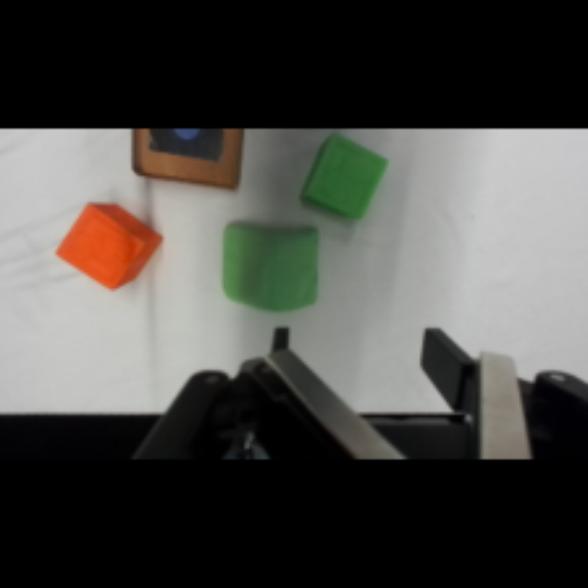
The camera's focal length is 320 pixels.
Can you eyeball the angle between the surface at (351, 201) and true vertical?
89 degrees
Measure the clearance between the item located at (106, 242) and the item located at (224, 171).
0.039 metres
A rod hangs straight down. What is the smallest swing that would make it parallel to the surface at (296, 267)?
55 degrees
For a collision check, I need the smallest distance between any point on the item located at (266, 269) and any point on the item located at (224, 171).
0.034 metres
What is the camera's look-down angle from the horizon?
75 degrees
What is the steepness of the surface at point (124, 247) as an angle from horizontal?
0 degrees
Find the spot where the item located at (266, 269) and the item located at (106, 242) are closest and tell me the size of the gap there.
0.057 metres
